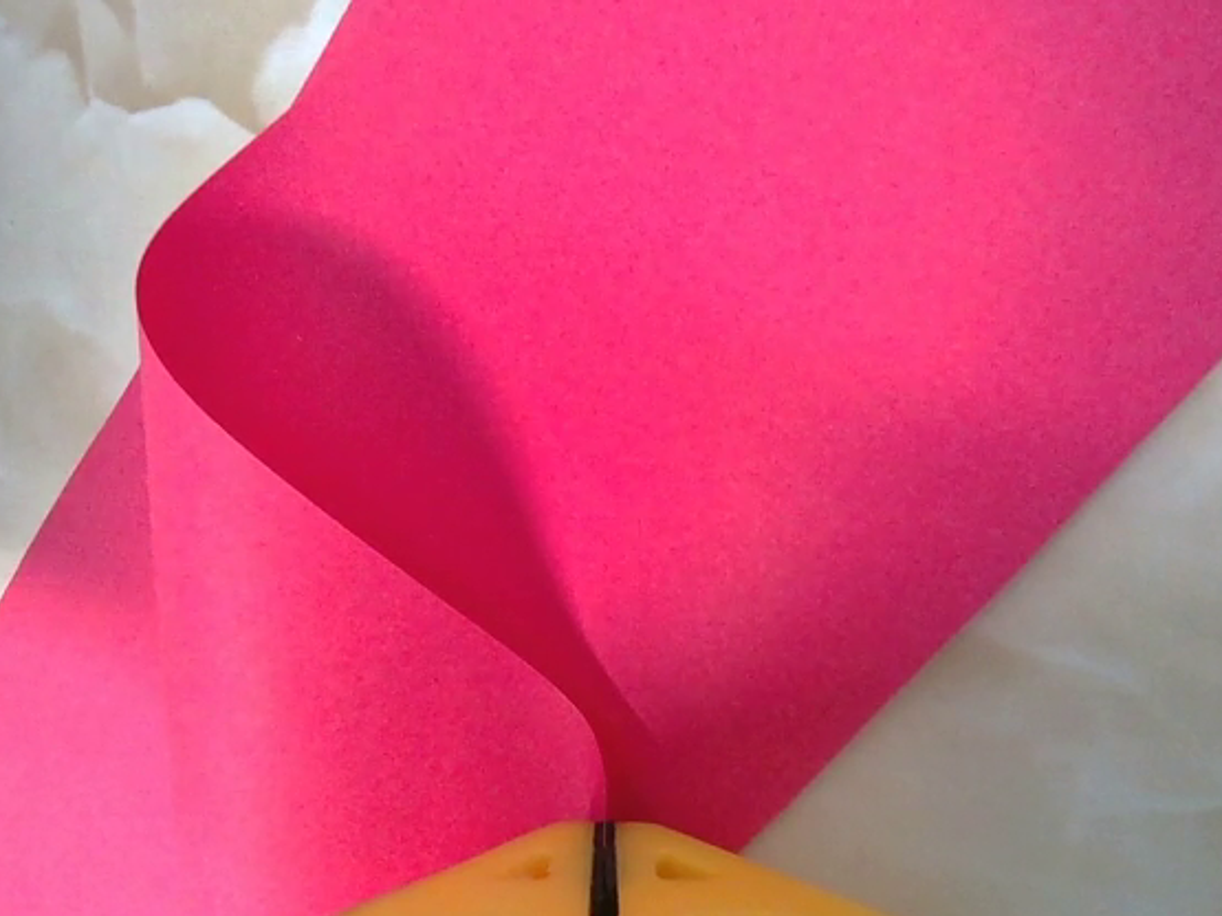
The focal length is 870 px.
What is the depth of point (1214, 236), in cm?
7.3
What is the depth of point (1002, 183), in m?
0.077
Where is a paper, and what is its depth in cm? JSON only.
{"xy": [630, 368], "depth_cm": 9.0}
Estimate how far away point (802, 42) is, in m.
0.082
